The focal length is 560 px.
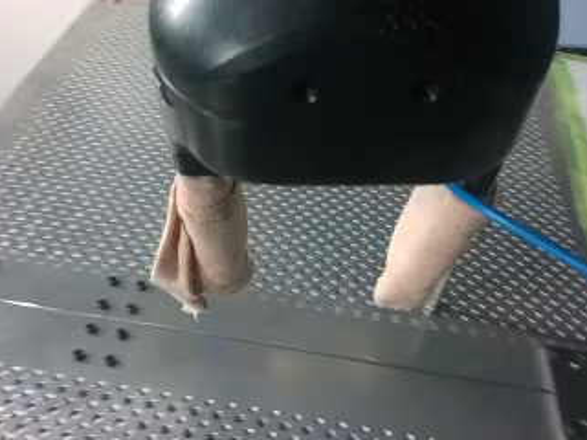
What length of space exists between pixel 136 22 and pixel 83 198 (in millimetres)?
450

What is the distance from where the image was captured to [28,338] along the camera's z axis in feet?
1.732

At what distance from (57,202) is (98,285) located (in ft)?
0.460

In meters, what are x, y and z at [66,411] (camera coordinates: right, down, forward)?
(-0.197, 0.166, 0.480)

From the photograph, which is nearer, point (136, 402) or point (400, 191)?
point (136, 402)

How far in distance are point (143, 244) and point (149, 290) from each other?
0.066 metres

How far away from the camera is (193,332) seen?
0.547 m

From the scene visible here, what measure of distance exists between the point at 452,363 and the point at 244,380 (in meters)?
0.203

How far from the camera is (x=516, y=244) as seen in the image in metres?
0.667

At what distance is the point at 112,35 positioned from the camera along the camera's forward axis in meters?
0.944

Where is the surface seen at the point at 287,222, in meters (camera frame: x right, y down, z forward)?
(-0.008, 0.003, 0.667)

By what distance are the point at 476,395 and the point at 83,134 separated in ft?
1.904

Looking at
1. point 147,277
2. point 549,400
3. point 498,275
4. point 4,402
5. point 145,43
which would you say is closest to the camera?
point 4,402

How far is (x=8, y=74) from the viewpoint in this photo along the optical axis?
182.7 cm

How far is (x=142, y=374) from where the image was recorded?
0.510 m

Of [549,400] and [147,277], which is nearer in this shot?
[549,400]

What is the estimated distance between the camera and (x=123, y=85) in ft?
2.775

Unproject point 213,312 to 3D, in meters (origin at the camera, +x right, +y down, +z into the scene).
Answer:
(-0.082, 0.095, 0.566)

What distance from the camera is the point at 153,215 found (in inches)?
25.87

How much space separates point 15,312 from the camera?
547 millimetres

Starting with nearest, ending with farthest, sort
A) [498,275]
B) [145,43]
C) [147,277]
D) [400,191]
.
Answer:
[147,277] < [498,275] < [400,191] < [145,43]

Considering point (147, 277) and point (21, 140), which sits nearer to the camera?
point (147, 277)

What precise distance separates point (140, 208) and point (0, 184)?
0.563 ft
